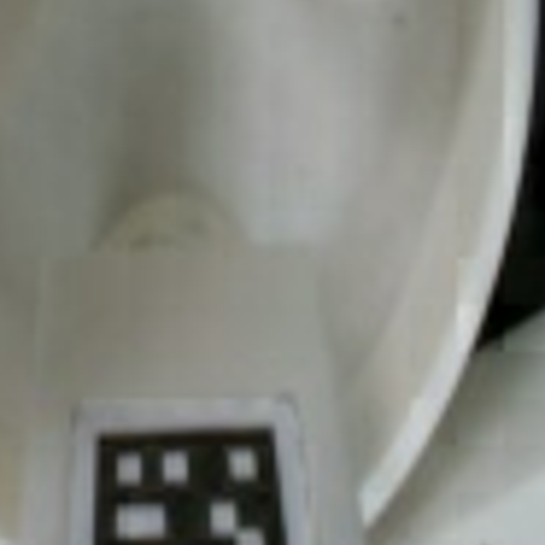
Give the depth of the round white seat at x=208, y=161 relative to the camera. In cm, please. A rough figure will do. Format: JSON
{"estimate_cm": 15}

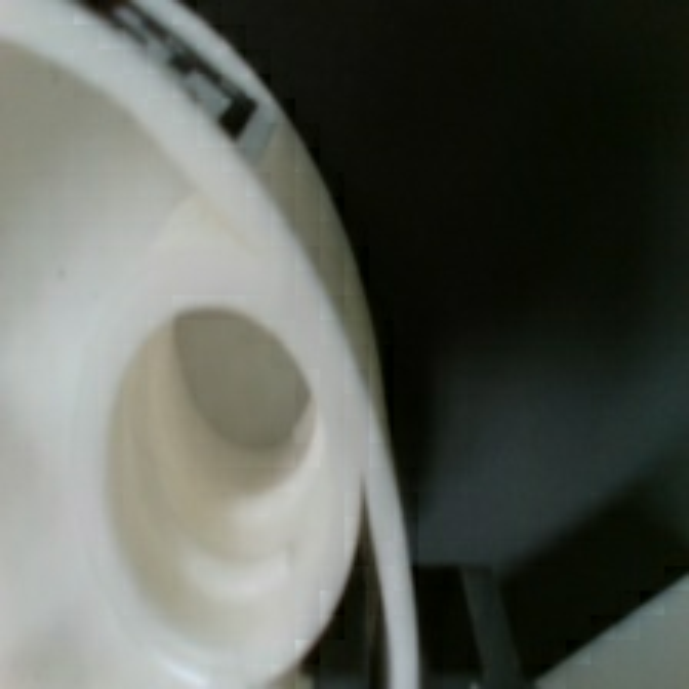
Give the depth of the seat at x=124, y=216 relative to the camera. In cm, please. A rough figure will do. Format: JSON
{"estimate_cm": 7}

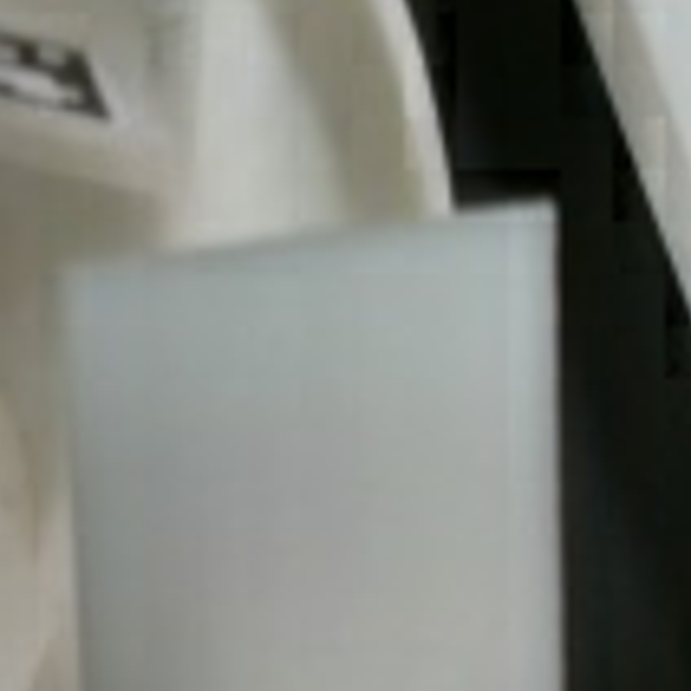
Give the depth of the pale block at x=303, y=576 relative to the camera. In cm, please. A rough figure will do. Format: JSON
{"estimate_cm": 8}

